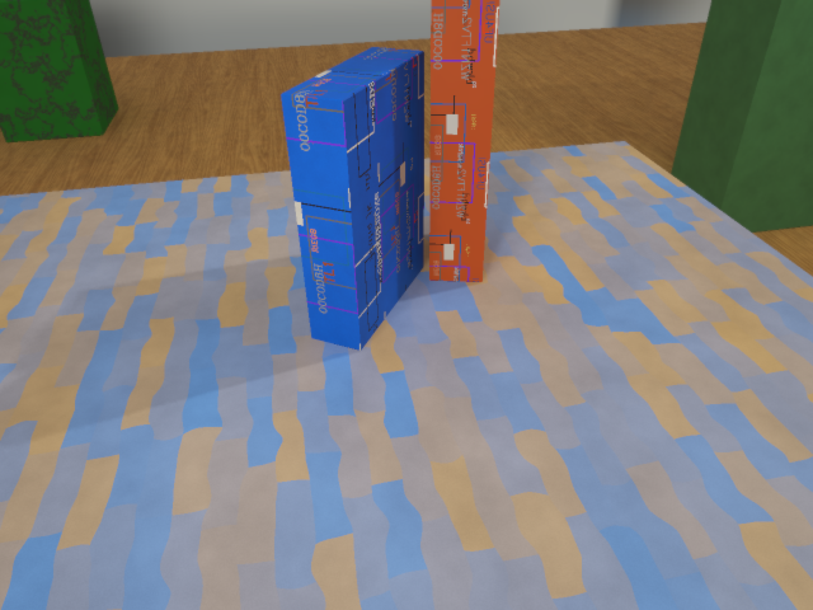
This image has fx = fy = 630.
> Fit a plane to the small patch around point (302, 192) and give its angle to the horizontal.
approx. 90 deg
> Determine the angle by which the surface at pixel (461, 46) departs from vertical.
approx. 0 deg
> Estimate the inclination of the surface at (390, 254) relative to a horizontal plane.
approx. 90 deg
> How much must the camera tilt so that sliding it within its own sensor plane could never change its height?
approx. 56 deg
